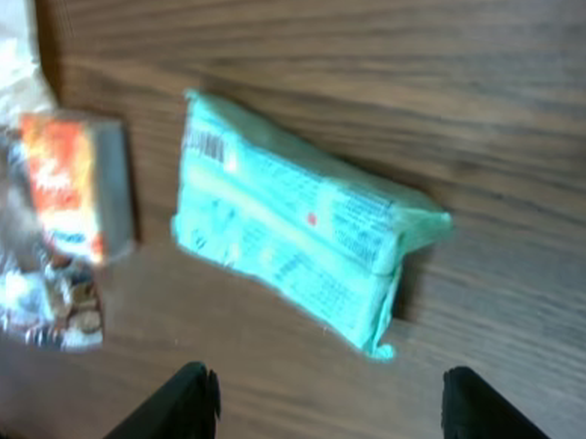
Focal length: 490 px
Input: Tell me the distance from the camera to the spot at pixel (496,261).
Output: 6.8 inches
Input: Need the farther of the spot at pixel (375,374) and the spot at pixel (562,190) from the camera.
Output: the spot at pixel (375,374)
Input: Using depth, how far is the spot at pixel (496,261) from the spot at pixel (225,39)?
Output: 5.5 inches
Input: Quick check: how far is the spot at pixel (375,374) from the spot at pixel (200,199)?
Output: 4.3 inches
